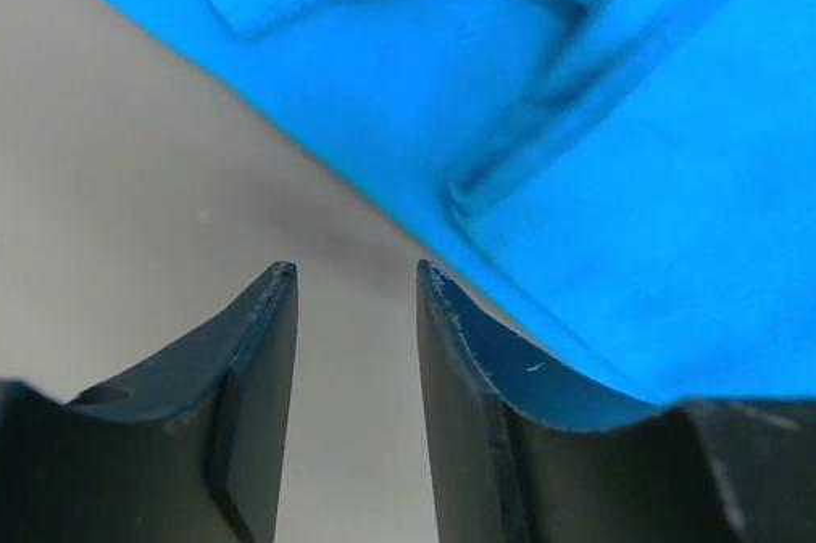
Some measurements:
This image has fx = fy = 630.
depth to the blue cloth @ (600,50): 0.141 m.
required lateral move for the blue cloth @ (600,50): Right.
